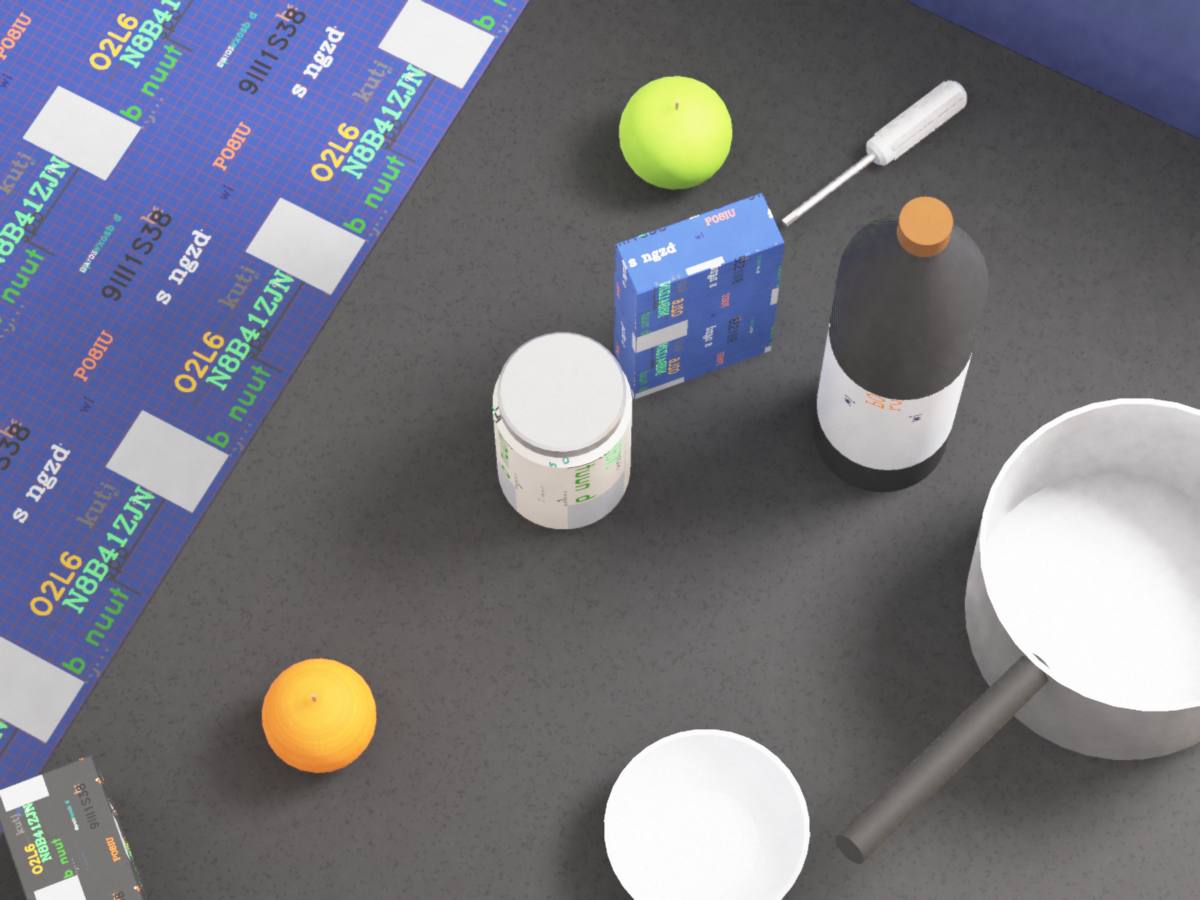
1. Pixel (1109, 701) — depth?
Pixel (1109, 701) is at a depth of 189 cm.
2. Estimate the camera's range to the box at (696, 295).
Relative to the camera, the box at (696, 295) sits at a depth of 197 cm.
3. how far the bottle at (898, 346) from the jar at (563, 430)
In the real scene, the bottle at (898, 346) and the jar at (563, 430) are separated by 22 cm, point to point.
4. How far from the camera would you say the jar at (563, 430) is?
The distance from the camera to the jar at (563, 430) is 193 cm.
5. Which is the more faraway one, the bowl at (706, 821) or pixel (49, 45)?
Depth comparison of the bowl at (706, 821) and pixel (49, 45): the farther is pixel (49, 45).
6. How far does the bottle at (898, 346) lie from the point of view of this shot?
The bottle at (898, 346) is at a depth of 185 cm.
